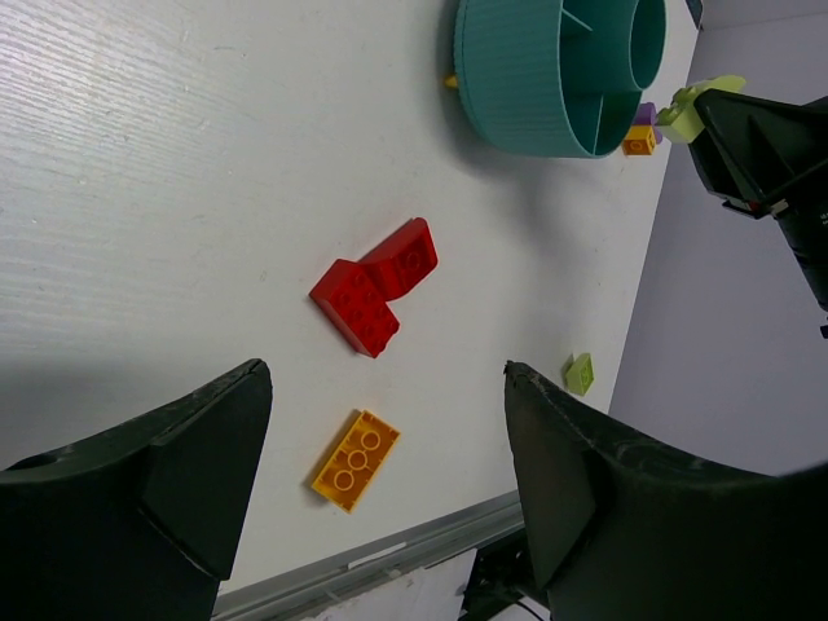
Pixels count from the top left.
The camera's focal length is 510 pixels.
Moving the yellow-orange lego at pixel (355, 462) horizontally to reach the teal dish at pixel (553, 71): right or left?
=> Right.
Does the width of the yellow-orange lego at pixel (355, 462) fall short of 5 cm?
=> Yes.
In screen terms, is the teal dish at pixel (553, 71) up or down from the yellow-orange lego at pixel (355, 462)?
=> Up.
